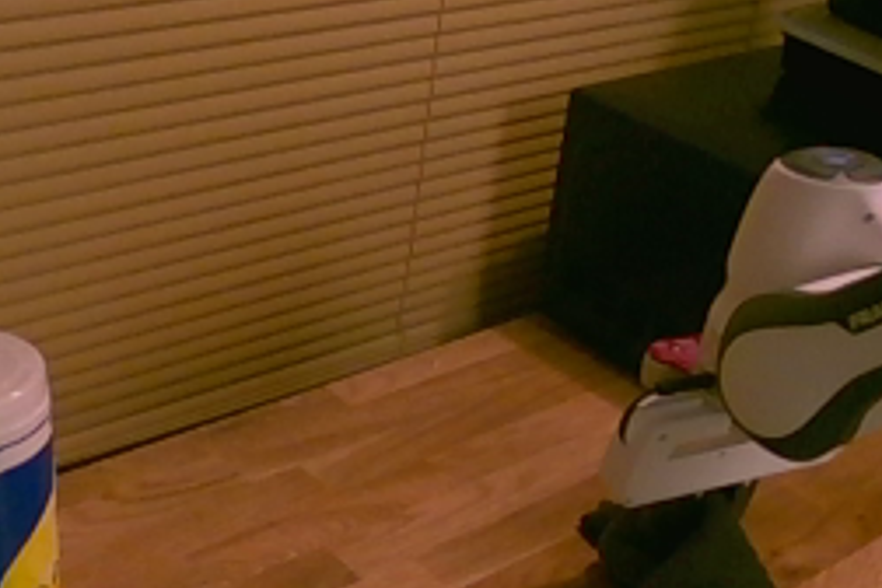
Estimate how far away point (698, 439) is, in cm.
94.3
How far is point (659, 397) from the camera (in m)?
0.918
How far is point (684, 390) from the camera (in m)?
0.926
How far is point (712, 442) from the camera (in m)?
0.956
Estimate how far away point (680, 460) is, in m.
0.950
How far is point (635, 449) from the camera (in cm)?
93.4
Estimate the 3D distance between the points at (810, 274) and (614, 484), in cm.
19.6
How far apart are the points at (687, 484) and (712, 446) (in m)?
0.032
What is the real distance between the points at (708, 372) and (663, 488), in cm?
8.7
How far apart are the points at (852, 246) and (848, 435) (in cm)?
13.4
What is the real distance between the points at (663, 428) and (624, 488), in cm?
5.2
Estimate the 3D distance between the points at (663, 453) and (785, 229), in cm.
17.2
